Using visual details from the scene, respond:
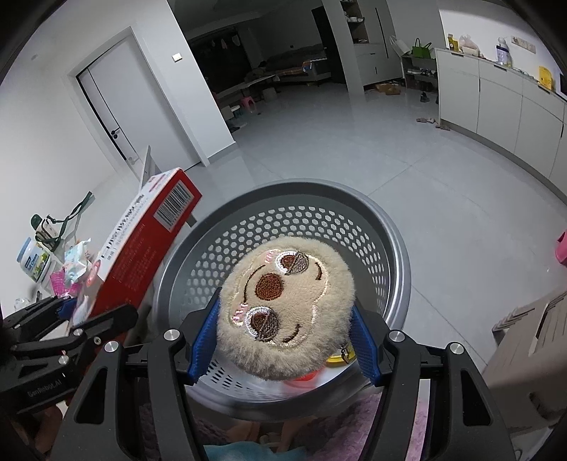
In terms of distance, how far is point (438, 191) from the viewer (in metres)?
1.073

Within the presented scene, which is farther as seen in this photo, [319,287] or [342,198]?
[342,198]

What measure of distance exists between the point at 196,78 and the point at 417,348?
8.108 ft

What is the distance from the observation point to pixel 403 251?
15.9 centimetres

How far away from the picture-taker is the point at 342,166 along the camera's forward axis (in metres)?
1.491

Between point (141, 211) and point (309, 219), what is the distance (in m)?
0.215

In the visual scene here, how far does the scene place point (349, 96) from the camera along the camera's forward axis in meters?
2.634

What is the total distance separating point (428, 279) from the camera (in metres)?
0.801

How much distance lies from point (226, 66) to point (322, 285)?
23.249 ft

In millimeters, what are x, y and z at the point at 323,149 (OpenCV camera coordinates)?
(334, -789, 1727)

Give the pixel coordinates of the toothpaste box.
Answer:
[142,255]

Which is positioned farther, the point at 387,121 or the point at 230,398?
the point at 387,121

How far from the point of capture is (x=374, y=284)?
23.3 centimetres

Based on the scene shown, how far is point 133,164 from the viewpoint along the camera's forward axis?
0.687 meters

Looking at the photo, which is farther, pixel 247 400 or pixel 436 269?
pixel 436 269

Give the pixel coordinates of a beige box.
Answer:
[528,340]

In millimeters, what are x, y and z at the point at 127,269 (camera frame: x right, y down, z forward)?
(-105, 18, 119)

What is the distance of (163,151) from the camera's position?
2155 millimetres

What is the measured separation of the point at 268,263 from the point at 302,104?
11.193 ft
